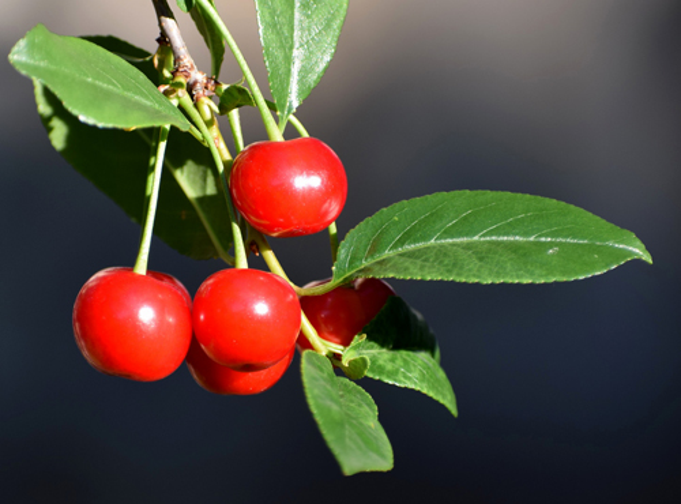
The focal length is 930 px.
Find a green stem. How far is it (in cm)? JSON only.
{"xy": [221, 170], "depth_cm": 16.7}
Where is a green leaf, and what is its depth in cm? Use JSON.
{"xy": [484, 240], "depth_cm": 16.0}
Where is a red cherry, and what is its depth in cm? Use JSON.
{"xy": [134, 323], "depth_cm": 15.8}
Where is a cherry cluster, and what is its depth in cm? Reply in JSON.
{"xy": [232, 298], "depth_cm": 15.6}
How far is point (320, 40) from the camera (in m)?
0.18
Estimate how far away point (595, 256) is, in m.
0.15
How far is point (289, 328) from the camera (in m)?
0.16
